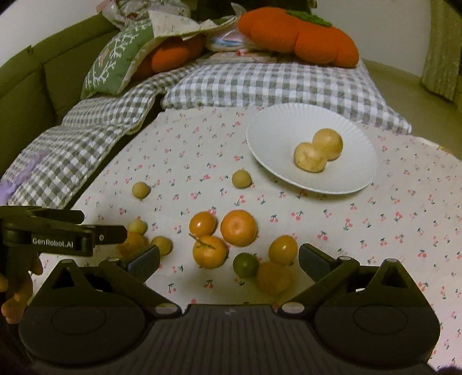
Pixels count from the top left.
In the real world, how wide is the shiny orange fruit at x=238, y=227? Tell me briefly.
My estimate is 1.7in.
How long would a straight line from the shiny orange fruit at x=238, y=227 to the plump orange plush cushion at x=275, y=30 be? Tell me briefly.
Roughly 19.5in.
